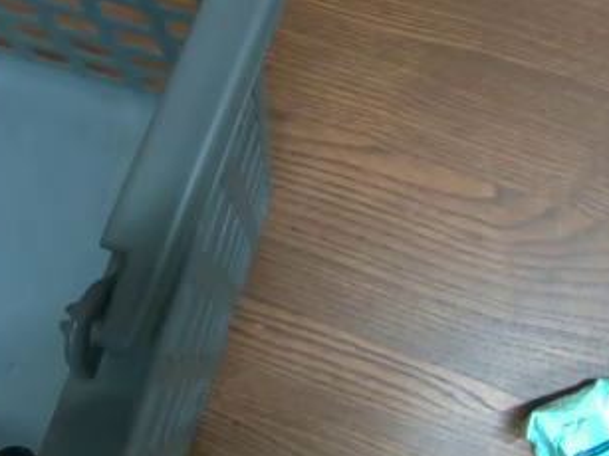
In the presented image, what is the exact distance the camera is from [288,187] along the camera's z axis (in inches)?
16.60

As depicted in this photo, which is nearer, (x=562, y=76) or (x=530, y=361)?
(x=530, y=361)

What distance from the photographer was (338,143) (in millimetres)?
426

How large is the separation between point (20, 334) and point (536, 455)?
31.0cm

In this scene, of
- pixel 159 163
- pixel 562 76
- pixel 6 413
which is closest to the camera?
pixel 159 163

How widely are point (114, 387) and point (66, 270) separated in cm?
25.2

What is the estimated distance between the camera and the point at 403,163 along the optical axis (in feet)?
1.38

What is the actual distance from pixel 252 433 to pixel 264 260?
4.19 inches

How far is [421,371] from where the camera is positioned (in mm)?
388

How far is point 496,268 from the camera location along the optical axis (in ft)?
1.31

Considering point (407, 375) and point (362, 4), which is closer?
point (407, 375)

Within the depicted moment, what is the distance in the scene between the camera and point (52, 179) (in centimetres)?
41.2

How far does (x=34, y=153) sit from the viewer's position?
417 millimetres

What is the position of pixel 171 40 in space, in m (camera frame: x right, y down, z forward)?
(-0.066, -0.094, 0.337)

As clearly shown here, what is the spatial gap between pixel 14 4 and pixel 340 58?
7.66 inches

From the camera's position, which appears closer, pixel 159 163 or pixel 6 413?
pixel 159 163

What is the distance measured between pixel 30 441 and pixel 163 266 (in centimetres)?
27.1

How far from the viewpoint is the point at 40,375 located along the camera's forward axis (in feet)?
1.26

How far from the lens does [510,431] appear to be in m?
0.38

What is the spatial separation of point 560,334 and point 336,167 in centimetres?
17.7

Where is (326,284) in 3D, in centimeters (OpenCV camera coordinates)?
(1.5, 3.6, 40.6)

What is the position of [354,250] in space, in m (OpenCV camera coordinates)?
(0.032, 0.015, 0.409)

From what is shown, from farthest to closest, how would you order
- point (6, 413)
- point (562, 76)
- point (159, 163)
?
point (562, 76), point (6, 413), point (159, 163)
